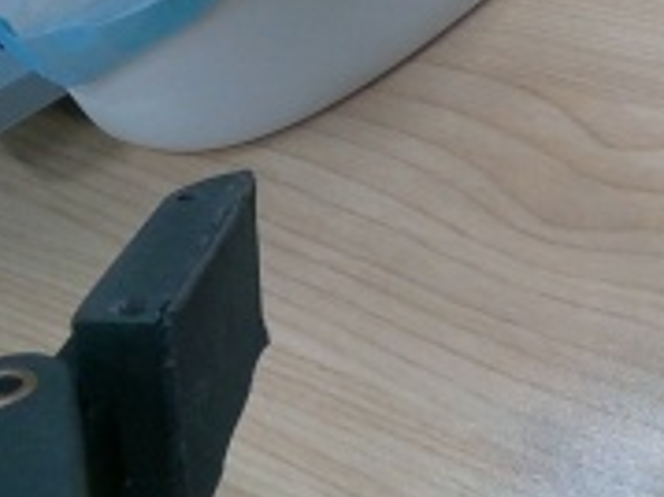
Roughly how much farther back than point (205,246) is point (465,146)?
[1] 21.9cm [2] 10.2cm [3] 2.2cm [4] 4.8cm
2
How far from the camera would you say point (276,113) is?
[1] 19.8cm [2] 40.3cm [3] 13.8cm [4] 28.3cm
1
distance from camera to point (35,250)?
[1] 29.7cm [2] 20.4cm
2
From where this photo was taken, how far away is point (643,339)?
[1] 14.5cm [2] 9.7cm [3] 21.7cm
1
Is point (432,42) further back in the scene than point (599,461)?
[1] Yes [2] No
1
